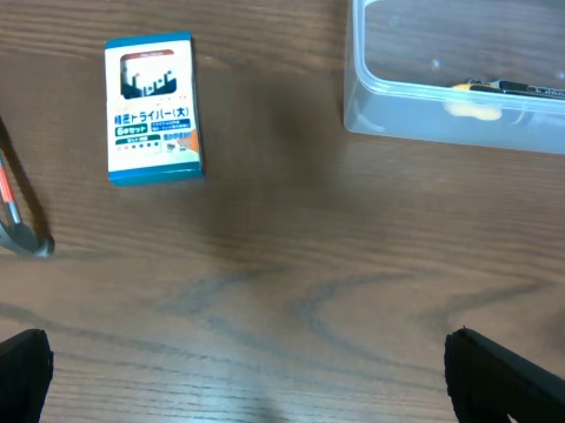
the surface at column 87, row 182 / the surface at column 393, row 326 distance (cm) ... 28.5
straight-line distance the surface at column 57, row 349 to the surface at column 223, row 45 (cm) ... 30.4
the surface at column 494, row 133 / the surface at column 340, row 253 distance (cm) ... 15.6
the surface at column 57, row 349 camera distance (cm) ... 29.1
lens-to-surface at column 393, row 326 distance (cm) ... 31.2
more distant: the surface at column 494, row 133 or the surface at column 223, row 45 ... surface at column 223, row 45
